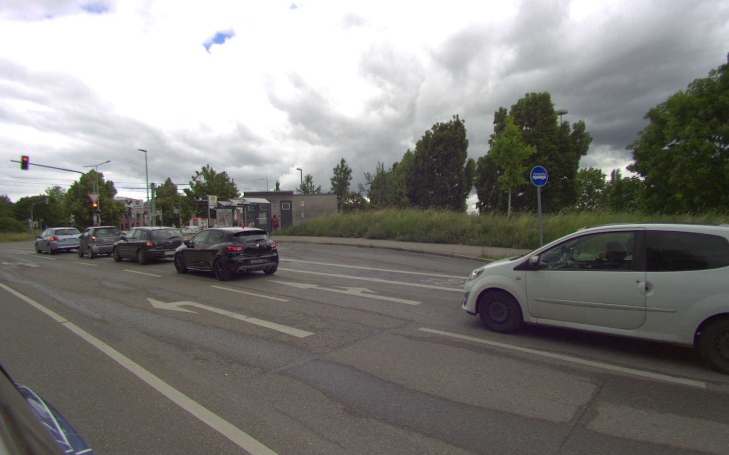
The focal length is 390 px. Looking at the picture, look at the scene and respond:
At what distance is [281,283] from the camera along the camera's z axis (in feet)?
32.2

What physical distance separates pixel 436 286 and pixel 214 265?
241 inches

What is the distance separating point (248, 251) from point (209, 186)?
31398mm

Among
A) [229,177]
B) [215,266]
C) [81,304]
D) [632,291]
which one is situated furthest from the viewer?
[229,177]

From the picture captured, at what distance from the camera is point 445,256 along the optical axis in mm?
14911

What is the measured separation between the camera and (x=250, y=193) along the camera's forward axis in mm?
33729

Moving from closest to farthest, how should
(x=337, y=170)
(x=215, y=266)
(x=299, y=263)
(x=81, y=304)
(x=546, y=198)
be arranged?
(x=81, y=304) → (x=215, y=266) → (x=299, y=263) → (x=546, y=198) → (x=337, y=170)

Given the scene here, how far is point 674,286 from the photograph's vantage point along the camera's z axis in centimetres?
401

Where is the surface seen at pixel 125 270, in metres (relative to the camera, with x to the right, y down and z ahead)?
(-8.55, 1.49, 13.82)

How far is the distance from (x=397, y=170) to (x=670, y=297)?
40.1 m

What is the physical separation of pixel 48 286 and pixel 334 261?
840 centimetres

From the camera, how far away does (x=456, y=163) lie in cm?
3253

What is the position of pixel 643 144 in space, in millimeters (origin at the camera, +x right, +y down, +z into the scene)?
(14174, -4126, 19823)

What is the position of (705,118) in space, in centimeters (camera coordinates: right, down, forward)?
(1523, -473, 1745)

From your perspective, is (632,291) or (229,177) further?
(229,177)

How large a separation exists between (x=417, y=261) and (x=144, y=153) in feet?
104

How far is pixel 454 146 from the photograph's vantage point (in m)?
32.7

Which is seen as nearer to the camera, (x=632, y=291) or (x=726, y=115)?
(x=632, y=291)

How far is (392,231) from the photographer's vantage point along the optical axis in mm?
22232

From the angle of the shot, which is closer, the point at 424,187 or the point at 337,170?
the point at 337,170

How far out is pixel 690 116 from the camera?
18789mm

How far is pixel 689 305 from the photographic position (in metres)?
3.93

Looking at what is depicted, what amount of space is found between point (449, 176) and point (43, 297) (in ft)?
93.3
